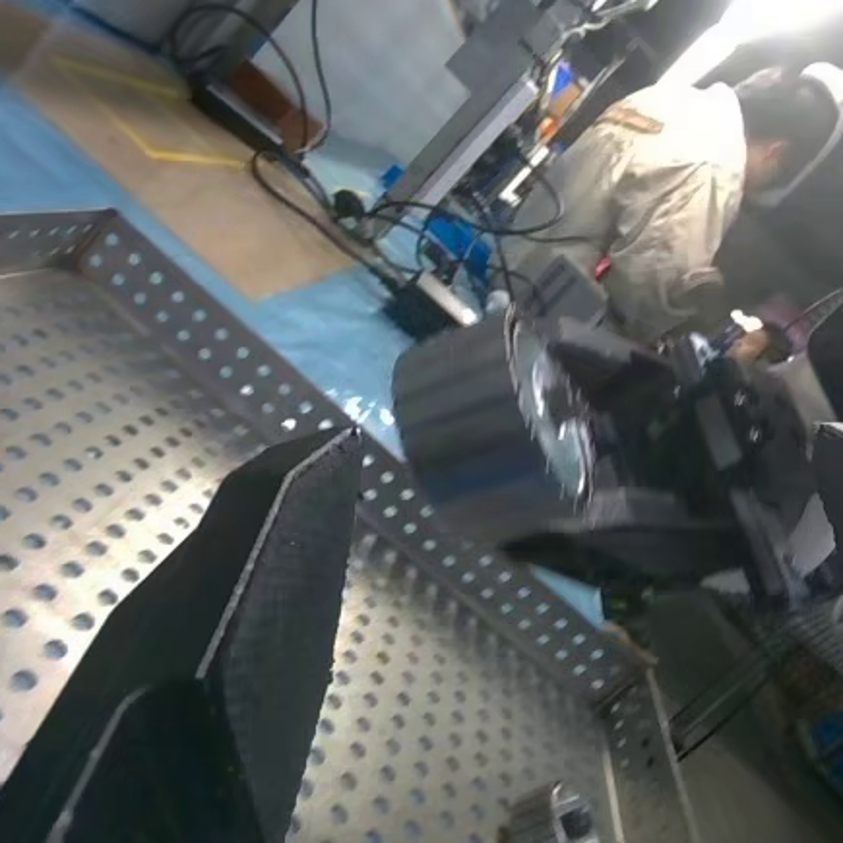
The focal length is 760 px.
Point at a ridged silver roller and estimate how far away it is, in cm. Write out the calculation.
Pixel: (491, 415)
Edges: (446, 332), (544, 528)
Span in the image = sqrt((544 - 446)**2 + (528 - 332)**2) = 219 px
Real span ~ 4.2 cm
Depth = focal length * real span / span in the image = 760 * 4.2 / 219 = 14.6 cm
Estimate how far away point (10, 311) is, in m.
0.319
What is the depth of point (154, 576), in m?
0.070
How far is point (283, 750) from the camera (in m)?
0.073
